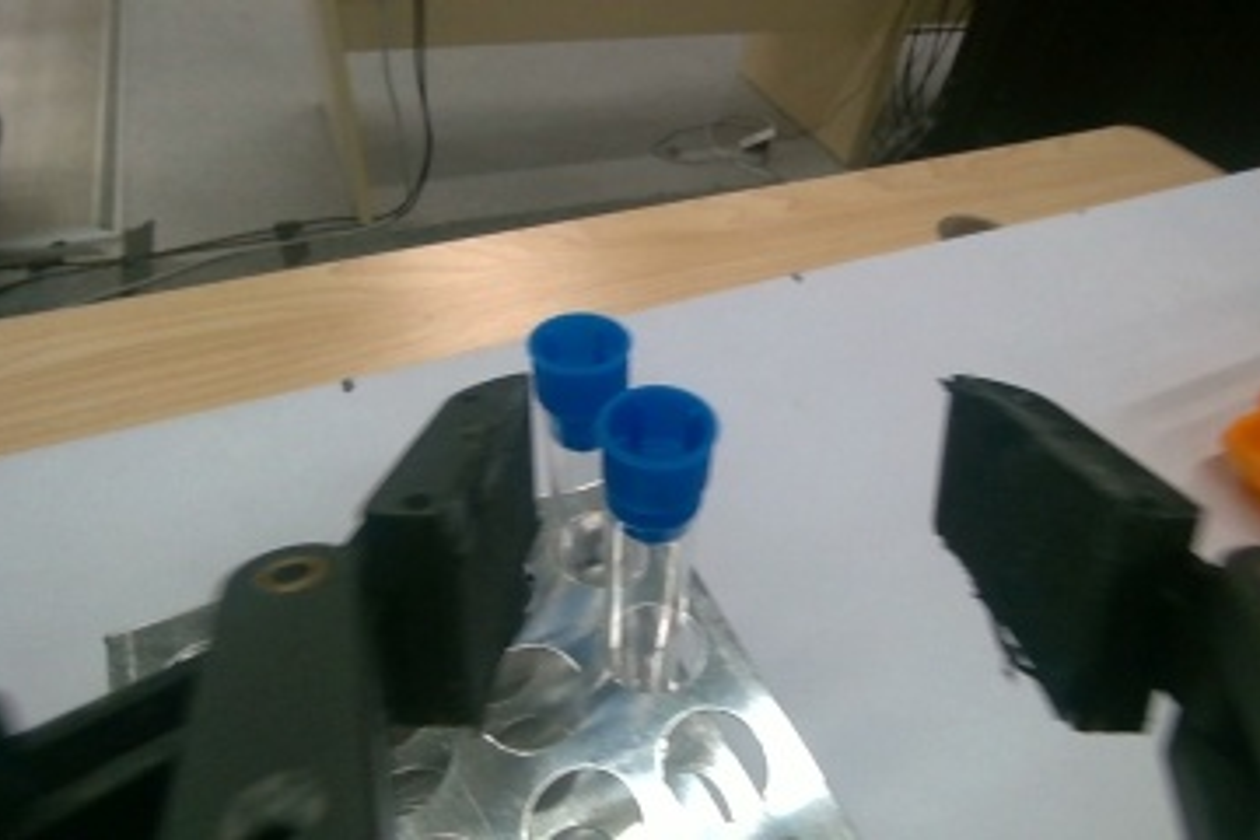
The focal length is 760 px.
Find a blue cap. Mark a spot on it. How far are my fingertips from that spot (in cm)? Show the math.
Where the fingertips would meet: at (728, 433), depth ≈ 11.2 cm
Blue cap: at (659, 425), depth ≈ 10.8 cm
Forward = object depth - fingertip depth = 10.8 - 11.2 = -0.4 cm
Right of the fingertips ≈ -1.0 cm
Down from the fingertips ≈ -0.1 cm
Straight-line distance = √(forward² + right² + down²) = √((-0.4)² + (-1.0)² + (-0.1)²) = 1.1 cm
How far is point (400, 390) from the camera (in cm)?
27.5
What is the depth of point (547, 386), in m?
0.11
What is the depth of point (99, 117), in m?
1.68
